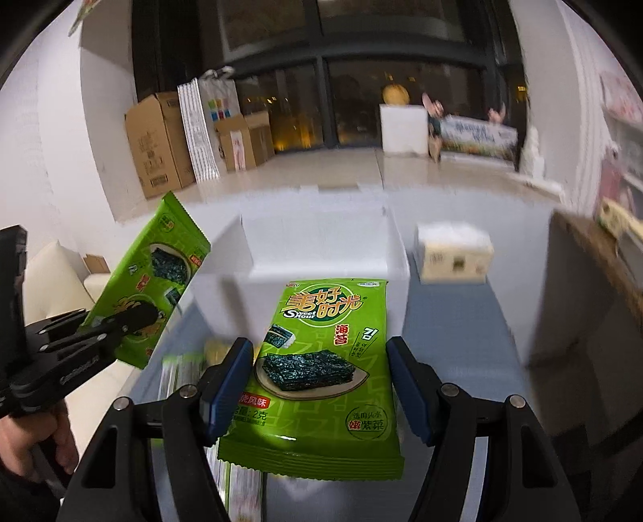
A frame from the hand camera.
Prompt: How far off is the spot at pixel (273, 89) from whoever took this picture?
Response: 32.1 inches

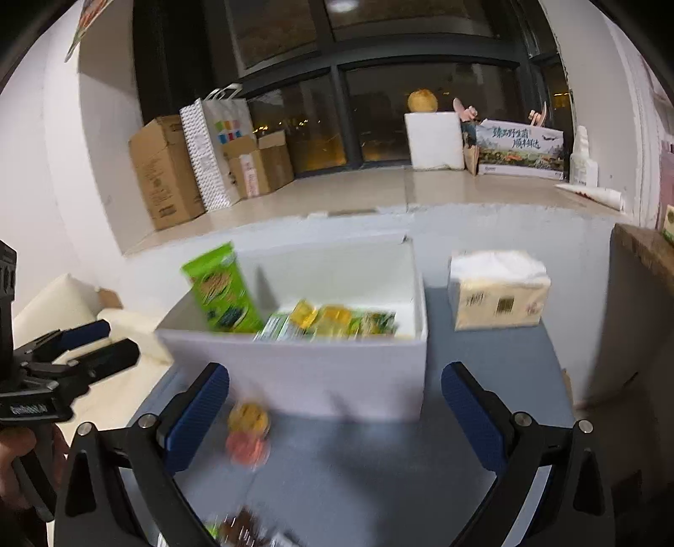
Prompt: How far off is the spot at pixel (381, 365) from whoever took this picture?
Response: 7.3 inches

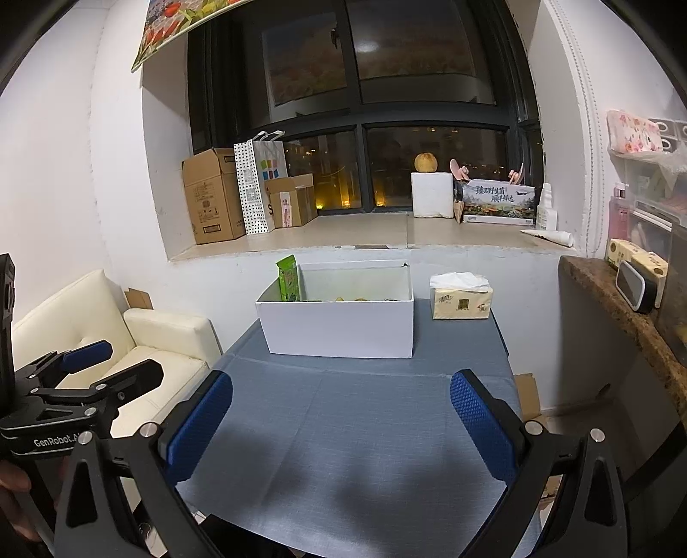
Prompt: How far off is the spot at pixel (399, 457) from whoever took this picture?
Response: 11.3 inches

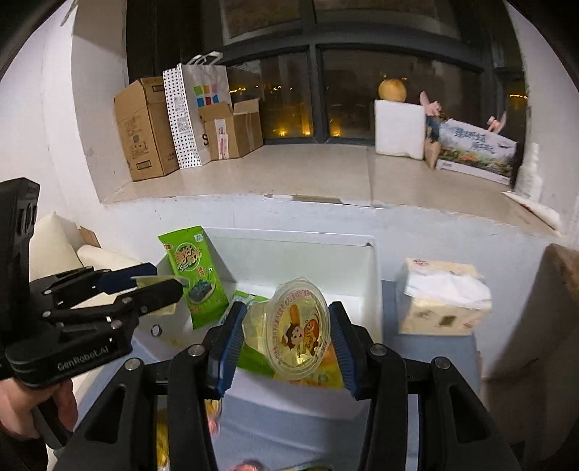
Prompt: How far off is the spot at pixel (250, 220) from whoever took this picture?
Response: 17.5 inches

